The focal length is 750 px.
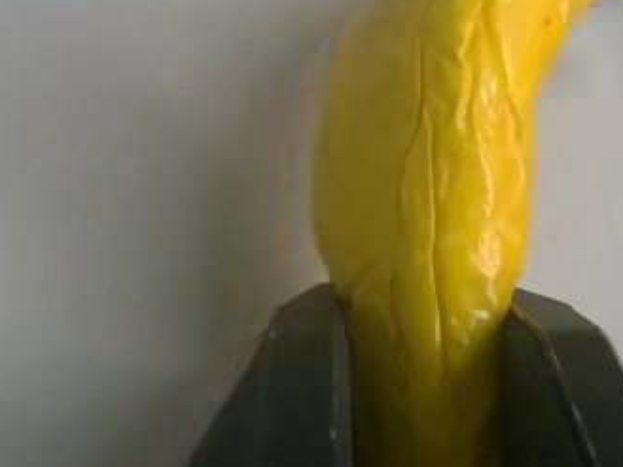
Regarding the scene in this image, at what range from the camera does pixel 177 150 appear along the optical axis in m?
0.129

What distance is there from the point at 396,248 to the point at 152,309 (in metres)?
0.053

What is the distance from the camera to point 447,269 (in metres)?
0.076

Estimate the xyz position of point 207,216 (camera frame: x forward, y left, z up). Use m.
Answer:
(0.126, 0.017, 0.003)

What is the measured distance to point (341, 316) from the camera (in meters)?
0.080

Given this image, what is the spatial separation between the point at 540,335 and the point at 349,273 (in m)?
0.021

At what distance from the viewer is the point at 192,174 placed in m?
0.128

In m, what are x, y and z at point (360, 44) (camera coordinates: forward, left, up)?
(0.089, -0.006, 0.023)

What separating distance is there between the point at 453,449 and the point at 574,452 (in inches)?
0.64

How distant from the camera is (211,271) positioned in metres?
0.123

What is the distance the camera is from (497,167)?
0.079m

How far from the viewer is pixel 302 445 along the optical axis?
6.2cm

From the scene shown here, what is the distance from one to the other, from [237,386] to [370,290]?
0.019 meters

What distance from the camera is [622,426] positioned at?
2.47 inches

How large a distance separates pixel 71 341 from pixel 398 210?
0.193 ft

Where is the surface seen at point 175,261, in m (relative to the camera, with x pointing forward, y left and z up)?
(0.122, 0.022, -0.005)

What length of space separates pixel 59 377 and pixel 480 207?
0.067 m

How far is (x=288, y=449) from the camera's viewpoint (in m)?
0.062
